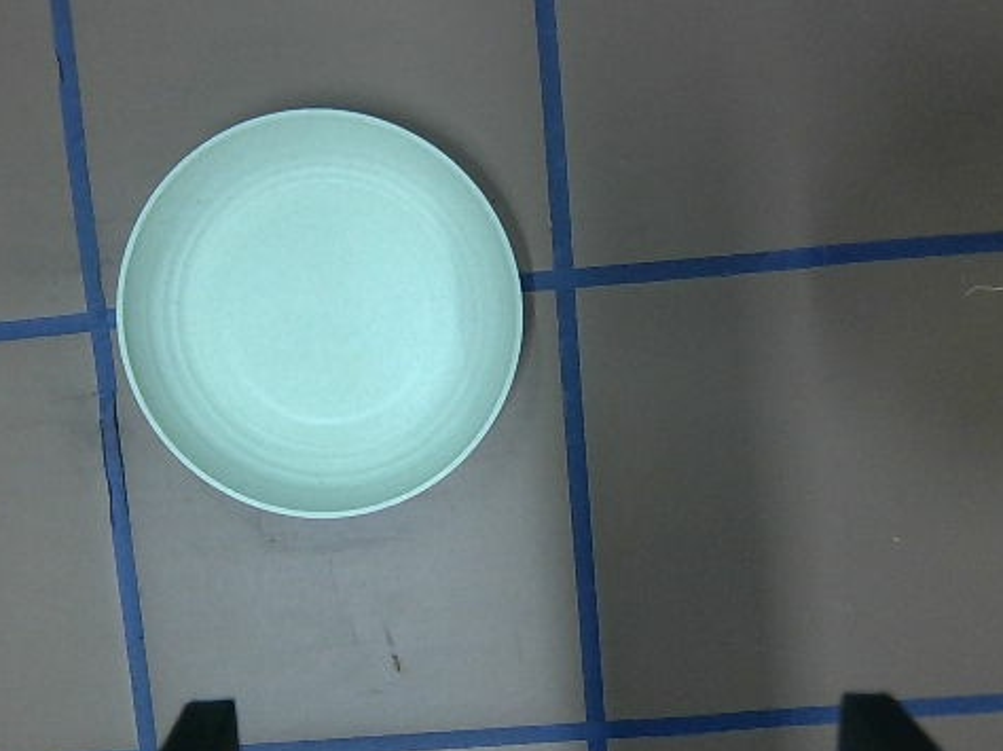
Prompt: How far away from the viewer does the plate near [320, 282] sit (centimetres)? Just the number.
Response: 50.0

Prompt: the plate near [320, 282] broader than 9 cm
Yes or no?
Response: yes

